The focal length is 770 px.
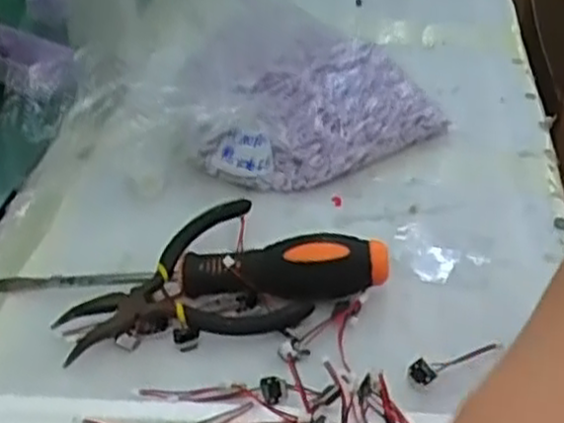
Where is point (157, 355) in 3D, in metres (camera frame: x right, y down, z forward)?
(-0.060, 0.069, 0.373)

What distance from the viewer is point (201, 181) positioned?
0.47 m

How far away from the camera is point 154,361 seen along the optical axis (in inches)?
14.62

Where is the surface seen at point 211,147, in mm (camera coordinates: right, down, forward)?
(-43, -39, 472)

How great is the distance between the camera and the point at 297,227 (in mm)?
455

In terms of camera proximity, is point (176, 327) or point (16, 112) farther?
point (16, 112)

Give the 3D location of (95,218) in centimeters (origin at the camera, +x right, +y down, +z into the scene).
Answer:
(-10.6, 0.4, 44.2)

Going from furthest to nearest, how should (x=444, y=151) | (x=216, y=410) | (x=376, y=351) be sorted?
(x=444, y=151)
(x=376, y=351)
(x=216, y=410)

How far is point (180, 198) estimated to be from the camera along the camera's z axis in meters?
0.47

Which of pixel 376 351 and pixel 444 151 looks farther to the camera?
pixel 444 151

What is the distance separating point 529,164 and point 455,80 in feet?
0.41

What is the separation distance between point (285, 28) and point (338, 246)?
167 mm

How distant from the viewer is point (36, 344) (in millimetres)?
376

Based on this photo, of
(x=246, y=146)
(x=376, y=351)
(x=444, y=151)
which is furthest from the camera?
(x=444, y=151)

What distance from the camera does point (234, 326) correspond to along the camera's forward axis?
0.37 meters

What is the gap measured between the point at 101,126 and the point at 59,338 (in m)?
0.14

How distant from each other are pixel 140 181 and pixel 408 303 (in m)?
0.18

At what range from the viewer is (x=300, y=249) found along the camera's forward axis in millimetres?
376

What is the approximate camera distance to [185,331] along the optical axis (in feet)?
1.23

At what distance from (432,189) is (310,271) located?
0.414 feet

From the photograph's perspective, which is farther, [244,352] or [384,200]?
[384,200]

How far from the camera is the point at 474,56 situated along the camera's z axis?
62.4 centimetres

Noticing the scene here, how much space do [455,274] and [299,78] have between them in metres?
0.16
